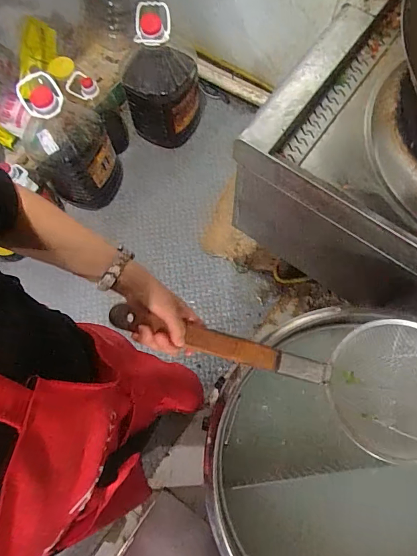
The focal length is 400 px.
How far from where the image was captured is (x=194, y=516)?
1.314 meters

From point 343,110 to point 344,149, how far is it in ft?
0.317

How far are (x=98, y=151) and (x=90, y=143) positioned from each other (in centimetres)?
4.3

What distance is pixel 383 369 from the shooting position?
68.1 centimetres

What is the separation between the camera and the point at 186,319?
0.550 metres

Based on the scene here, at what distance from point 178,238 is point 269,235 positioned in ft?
2.149

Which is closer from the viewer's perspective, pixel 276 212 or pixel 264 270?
pixel 276 212

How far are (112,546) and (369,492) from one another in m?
0.965

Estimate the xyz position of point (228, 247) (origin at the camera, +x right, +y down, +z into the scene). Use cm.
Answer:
(8.0, -12.4, 161.0)

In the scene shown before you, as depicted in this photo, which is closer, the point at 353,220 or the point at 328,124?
the point at 353,220

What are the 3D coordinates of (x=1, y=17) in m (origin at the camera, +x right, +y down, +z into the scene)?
(-0.727, -0.915, 1.393)

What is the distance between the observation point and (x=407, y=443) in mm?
627

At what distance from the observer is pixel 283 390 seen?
0.781 meters

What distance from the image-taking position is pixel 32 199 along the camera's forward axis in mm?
472

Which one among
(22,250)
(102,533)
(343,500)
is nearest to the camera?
(22,250)

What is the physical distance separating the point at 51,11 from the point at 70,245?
155.4 cm

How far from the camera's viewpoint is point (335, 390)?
0.670m

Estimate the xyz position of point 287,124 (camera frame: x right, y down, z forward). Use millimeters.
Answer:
(160, -311, 805)

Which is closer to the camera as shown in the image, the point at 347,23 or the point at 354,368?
the point at 354,368

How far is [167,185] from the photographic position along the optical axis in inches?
67.10

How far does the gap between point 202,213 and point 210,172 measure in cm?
19.2

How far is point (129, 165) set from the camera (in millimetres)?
1696

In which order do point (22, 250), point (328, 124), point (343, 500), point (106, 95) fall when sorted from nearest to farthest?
point (22, 250), point (343, 500), point (328, 124), point (106, 95)
